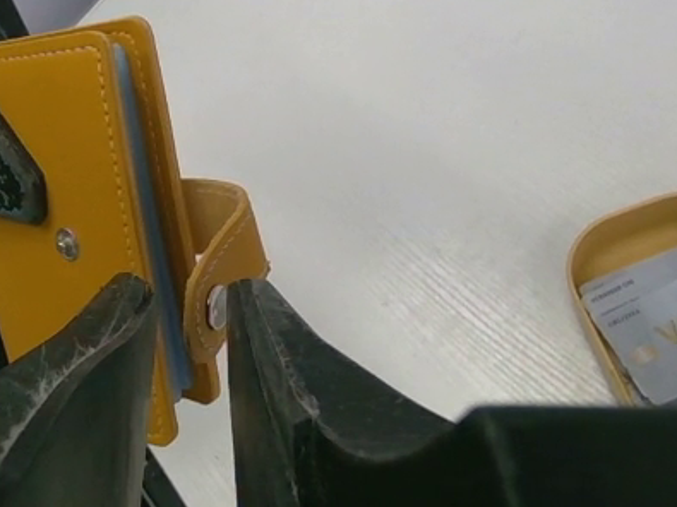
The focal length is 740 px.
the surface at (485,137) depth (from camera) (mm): 540
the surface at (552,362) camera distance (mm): 476
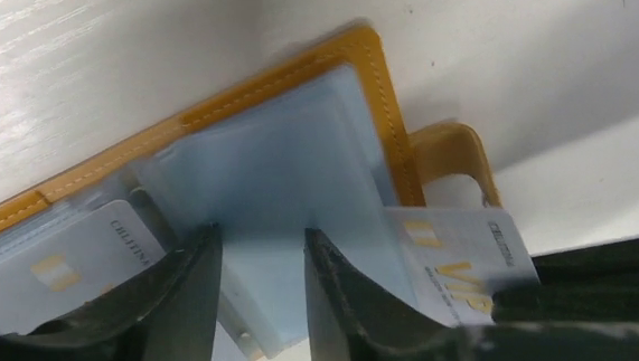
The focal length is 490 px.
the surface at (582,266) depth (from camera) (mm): 129
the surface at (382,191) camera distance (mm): 160
